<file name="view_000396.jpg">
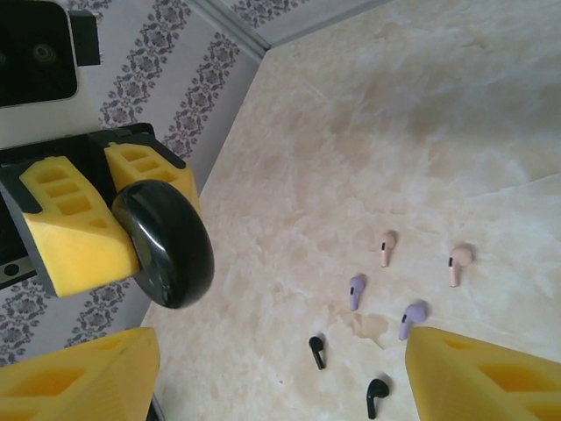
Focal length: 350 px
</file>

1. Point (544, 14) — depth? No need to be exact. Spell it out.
Thirty-one centimetres.
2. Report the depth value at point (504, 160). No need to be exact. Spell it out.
Twenty-nine centimetres.
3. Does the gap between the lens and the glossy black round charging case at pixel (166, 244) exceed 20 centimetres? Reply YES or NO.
NO.
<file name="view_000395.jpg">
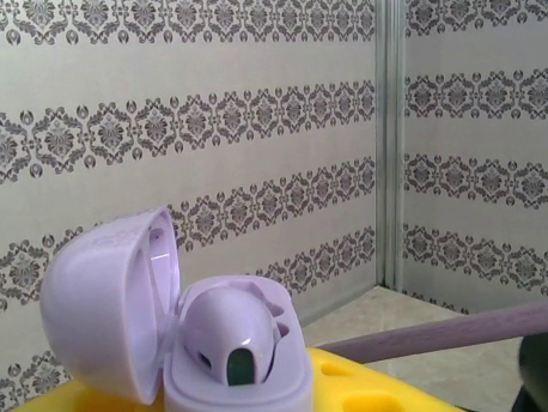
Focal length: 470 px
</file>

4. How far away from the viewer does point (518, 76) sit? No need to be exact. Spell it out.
Seventy-one centimetres.
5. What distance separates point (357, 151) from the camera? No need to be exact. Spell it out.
Eighty-four centimetres.
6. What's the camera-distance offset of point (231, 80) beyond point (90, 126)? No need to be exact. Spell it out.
Twelve centimetres.
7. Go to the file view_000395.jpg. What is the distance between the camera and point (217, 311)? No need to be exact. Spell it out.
Six centimetres.
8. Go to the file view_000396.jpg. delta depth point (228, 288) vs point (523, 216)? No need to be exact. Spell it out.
Twenty-six centimetres.
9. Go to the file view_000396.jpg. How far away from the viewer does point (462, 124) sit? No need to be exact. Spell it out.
Thirty-three centimetres.
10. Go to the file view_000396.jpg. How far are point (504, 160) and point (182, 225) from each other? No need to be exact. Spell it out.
Twenty-nine centimetres.
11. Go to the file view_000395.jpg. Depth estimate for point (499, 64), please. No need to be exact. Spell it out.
Seventy-two centimetres.
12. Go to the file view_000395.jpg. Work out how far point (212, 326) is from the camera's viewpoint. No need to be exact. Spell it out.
Six centimetres.
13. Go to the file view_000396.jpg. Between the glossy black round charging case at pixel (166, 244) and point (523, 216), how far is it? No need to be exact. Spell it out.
Twenty-seven centimetres.
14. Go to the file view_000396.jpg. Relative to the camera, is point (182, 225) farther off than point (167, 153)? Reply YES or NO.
NO.
